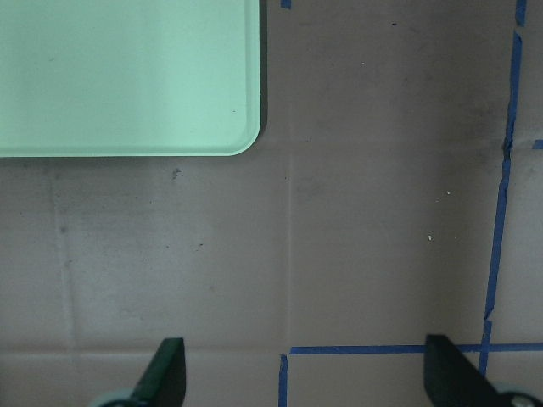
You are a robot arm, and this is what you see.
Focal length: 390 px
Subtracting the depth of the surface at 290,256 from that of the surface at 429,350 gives -0.30 m.
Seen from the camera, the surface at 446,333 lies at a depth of 0.46 m.
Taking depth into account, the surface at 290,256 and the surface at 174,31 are 0.26 m apart.
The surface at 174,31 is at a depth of 0.39 m.
